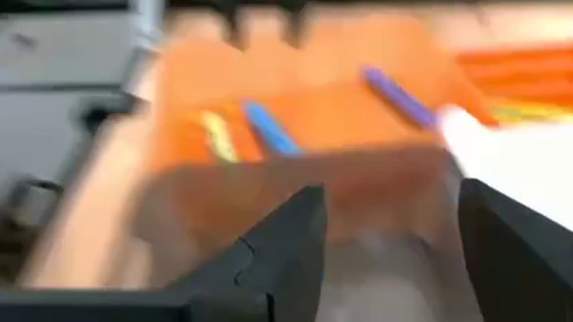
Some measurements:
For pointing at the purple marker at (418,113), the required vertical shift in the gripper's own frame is down.
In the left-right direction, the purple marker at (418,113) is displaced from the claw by 5.8 centimeters right.
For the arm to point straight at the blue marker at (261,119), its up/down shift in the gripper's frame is 9.0 centimeters down.
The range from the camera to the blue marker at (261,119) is 41.9 centimeters.
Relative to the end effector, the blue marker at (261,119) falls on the left.
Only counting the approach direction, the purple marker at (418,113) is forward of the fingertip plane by 30.8 centimeters.
